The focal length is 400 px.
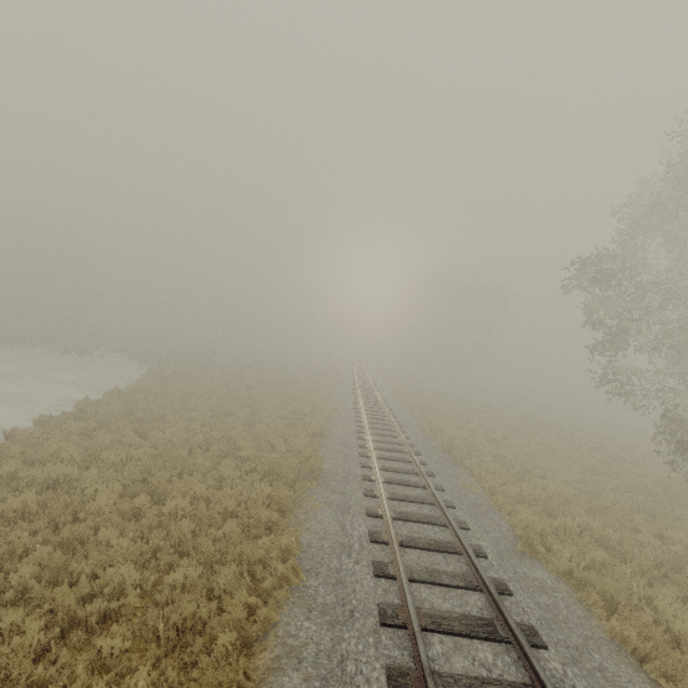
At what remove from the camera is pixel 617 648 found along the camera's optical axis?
6.70 metres

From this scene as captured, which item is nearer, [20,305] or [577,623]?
[577,623]

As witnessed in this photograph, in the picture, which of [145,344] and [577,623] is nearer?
[577,623]

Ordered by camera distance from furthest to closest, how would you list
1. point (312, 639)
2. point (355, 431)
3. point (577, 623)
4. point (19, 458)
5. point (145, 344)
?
1. point (145, 344)
2. point (355, 431)
3. point (19, 458)
4. point (577, 623)
5. point (312, 639)

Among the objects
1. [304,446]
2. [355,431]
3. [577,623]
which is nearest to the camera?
[577,623]

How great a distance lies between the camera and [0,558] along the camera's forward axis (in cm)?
708

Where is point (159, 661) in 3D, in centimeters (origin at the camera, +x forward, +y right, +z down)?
(575, -262, 448)

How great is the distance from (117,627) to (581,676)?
21.6 ft

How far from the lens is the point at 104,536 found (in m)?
8.15

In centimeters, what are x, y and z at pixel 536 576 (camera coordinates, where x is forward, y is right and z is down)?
(844, 396, 478)

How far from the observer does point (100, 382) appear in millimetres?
27114

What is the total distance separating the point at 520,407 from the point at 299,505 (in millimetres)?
32200

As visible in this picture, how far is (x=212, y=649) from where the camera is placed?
5852mm

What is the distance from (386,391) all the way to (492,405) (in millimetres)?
10191

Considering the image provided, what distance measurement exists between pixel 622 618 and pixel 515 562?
194 cm

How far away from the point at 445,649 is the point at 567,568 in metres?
4.98

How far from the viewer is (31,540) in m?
7.72

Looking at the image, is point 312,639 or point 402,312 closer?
point 312,639

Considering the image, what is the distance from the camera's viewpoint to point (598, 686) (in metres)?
5.75

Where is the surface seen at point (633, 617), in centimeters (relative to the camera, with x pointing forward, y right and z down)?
(751, 527, 498)

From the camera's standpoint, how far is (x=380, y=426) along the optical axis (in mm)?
20428
